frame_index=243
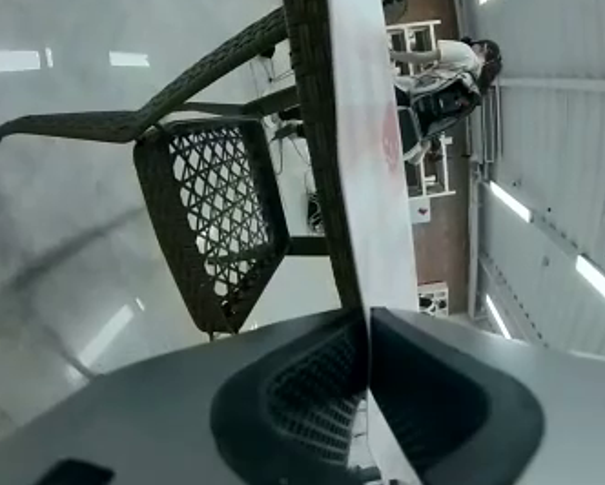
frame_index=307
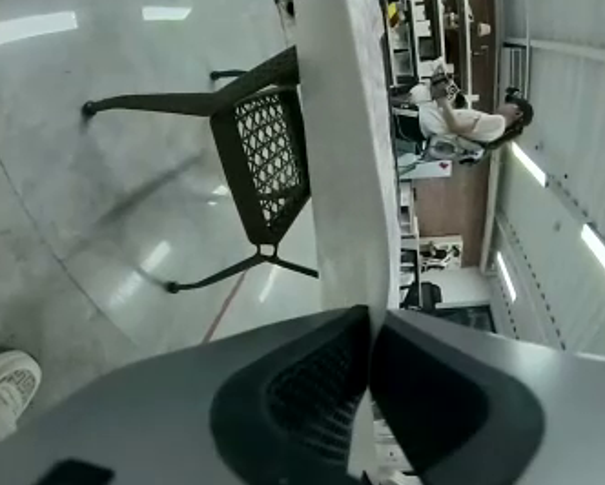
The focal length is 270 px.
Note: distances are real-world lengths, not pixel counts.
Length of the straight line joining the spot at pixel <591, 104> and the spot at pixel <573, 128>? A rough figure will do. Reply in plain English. The distance of the spot at pixel <591, 104> from the spot at pixel <573, 128> is about 0.4m.
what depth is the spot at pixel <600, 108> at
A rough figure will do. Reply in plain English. The image puts the spot at pixel <600, 108> at a depth of 1.3m.
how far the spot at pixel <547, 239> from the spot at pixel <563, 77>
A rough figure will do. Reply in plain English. The Euclidean distance from the spot at pixel <547, 239> to the spot at pixel <563, 77> measures 2.0m.
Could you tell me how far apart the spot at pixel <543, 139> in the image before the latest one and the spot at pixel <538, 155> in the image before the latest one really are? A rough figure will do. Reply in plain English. The real-world distance between the spot at pixel <543, 139> in the image before the latest one and the spot at pixel <538, 155> in the image before the latest one is approximately 0.3m.
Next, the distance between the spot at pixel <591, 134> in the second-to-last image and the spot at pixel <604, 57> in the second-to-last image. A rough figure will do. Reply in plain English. From the spot at pixel <591, 134> in the second-to-last image to the spot at pixel <604, 57> in the second-to-last image it is 0.8m.
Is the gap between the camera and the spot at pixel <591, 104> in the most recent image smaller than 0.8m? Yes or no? No
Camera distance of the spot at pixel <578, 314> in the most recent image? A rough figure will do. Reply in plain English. From the lens, the spot at pixel <578, 314> in the most recent image is about 2.1m away.
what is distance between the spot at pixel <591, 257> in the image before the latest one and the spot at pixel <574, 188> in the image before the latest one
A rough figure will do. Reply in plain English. The direct distance between the spot at pixel <591, 257> in the image before the latest one and the spot at pixel <574, 188> in the image before the latest one works out to 0.9m.
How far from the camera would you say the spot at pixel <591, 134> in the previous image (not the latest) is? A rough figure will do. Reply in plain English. Seen from the camera, the spot at pixel <591, 134> in the previous image (not the latest) lies at a depth of 1.7m.
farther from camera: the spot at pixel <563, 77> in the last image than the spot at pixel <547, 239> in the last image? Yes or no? No
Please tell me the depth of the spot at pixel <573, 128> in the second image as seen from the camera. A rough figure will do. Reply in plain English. The depth of the spot at pixel <573, 128> in the second image is 1.7m.
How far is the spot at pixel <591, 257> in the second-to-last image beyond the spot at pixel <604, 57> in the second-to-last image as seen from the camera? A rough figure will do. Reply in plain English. With the spot at pixel <604, 57> in the second-to-last image set to zero depth, the spot at pixel <591, 257> in the second-to-last image sits at 0.9m.
